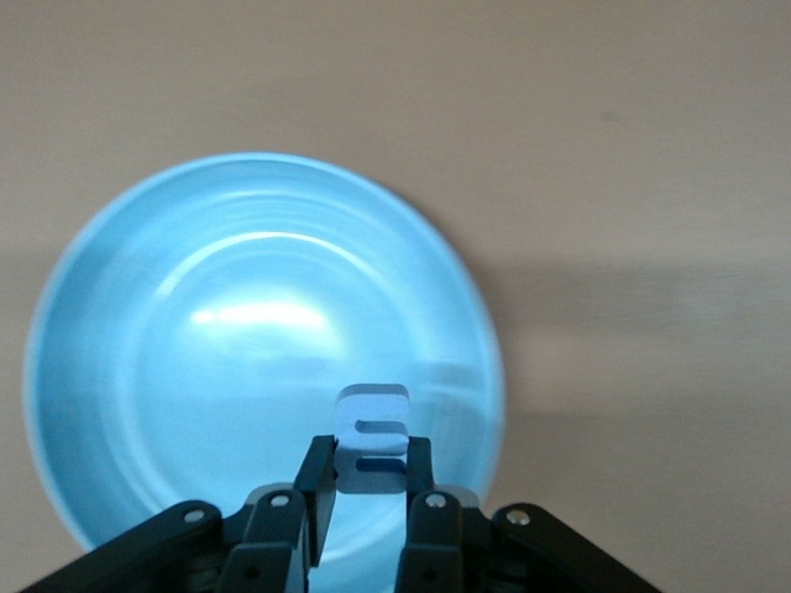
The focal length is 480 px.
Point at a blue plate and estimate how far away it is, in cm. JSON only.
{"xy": [242, 287], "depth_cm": 21.8}
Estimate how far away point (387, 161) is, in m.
0.216
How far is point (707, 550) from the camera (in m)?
0.207
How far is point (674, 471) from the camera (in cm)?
20.8
